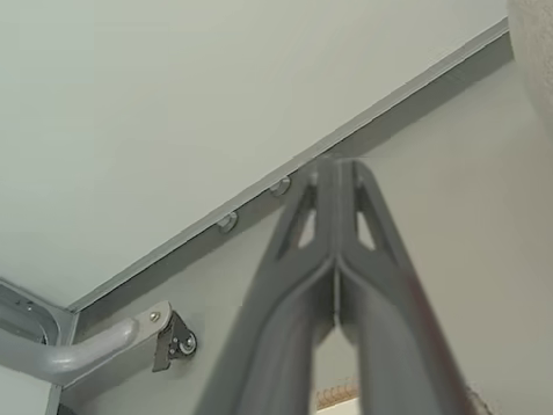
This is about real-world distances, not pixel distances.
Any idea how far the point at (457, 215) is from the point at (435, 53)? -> Roughly 207 mm.
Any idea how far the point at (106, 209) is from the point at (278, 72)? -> Roughly 325 mm.
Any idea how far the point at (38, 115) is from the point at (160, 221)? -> Roughly 235 mm.
